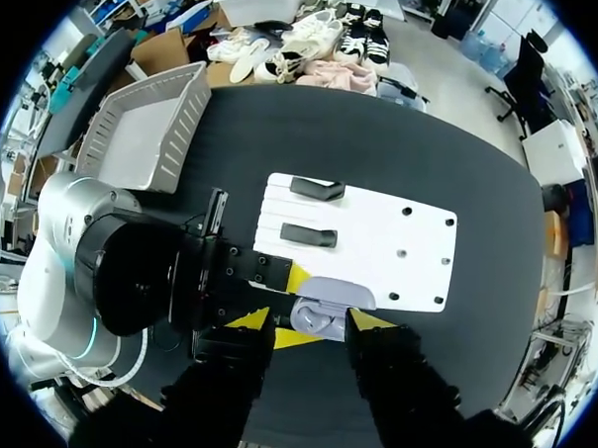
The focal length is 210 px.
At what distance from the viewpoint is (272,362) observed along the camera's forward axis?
26.2 cm

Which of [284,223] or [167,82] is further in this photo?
[167,82]

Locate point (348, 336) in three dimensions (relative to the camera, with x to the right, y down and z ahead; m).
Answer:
(0.026, 0.060, 0.097)

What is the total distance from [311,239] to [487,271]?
0.331 m

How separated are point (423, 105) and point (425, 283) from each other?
3.599ft

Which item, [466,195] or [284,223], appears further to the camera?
[466,195]

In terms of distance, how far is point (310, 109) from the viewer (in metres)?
0.312

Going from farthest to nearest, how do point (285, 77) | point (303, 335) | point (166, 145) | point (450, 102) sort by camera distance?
1. point (450, 102)
2. point (285, 77)
3. point (166, 145)
4. point (303, 335)

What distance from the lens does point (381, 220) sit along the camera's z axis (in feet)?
0.891

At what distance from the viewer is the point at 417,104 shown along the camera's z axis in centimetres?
87.5

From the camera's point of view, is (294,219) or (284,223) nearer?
(284,223)

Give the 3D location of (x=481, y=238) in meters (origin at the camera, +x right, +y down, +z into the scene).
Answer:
(0.321, 0.023, 0.264)

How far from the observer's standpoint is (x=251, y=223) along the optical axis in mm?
290

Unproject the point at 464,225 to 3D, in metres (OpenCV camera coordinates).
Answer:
(0.277, 0.001, 0.270)

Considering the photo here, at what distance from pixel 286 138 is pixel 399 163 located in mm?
180

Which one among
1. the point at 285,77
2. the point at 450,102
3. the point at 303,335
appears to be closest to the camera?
the point at 303,335

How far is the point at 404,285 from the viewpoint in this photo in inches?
10.14

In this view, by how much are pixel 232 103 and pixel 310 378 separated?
0.484 meters

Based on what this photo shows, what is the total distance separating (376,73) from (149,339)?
0.983 m

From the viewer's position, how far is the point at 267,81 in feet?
1.875

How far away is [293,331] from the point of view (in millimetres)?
126

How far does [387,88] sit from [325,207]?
1072 mm

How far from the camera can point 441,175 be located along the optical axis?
0.283 metres
